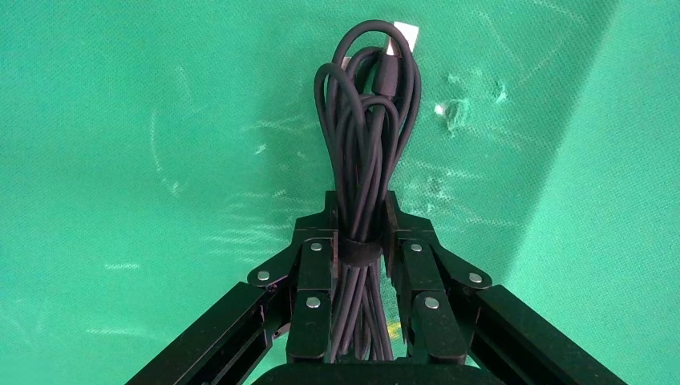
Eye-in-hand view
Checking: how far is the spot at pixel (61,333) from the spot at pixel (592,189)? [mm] 286 mm
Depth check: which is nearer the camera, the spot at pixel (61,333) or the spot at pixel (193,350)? the spot at pixel (193,350)
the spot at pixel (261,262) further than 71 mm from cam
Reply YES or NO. YES
